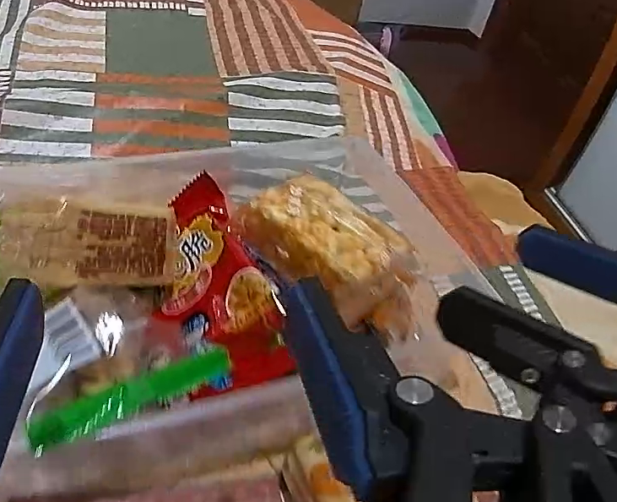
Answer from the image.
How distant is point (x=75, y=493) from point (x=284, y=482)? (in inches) About 3.8 inches
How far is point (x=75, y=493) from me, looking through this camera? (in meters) About 0.204 meters
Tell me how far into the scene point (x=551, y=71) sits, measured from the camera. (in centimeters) About 193.8 centimeters
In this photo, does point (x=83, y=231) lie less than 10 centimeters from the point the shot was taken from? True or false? False
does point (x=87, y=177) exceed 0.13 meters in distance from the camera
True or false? True
